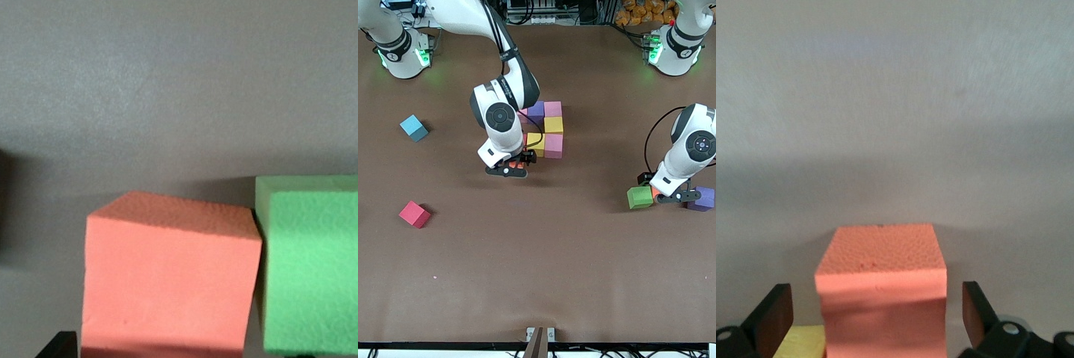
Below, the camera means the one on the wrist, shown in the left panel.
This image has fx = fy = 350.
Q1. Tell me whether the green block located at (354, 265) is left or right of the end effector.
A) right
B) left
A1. A)

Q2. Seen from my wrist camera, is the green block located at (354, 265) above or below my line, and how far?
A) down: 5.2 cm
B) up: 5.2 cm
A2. B)

